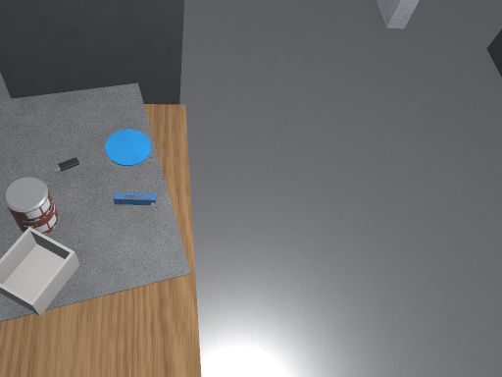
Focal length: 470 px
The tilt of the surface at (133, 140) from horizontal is 0°.
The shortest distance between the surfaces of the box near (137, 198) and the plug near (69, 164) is 4.5 inches.
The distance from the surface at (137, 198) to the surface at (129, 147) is 5.8 inches.
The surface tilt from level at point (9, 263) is 90°.
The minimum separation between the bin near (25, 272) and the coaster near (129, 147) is 9.0 inches.
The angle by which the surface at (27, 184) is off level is 0°.
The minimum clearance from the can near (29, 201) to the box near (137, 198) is 4.3 inches.
